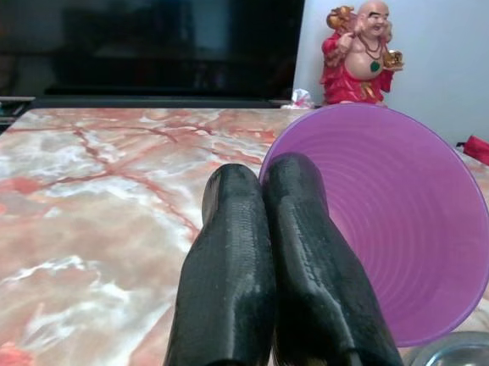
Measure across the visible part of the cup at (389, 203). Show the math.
Physical span ≈ 7.6 cm
Opposite edges: (314, 111), (474, 307)
Span in the image = sqrt((474 - 314)^2 + (307 - 111)^2) = 253 px
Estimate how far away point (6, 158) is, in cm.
52.3
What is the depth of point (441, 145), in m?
0.12
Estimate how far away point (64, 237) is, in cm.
35.8
